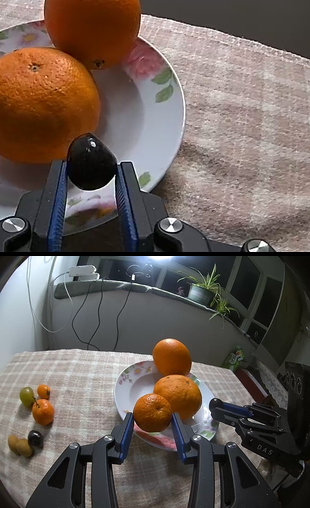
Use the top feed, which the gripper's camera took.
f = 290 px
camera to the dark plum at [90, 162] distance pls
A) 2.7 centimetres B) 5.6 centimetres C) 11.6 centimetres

C

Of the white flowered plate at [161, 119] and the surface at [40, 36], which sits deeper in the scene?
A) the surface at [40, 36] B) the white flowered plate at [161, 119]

A

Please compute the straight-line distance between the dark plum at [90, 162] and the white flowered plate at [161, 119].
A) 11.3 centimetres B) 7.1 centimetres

B

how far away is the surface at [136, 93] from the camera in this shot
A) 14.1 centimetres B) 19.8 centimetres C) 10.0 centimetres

B

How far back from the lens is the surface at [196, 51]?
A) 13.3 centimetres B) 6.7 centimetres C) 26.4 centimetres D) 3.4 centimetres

C

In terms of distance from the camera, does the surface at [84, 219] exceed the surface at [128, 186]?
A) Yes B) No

A

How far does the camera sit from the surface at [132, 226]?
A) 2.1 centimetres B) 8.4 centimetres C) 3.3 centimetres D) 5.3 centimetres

B

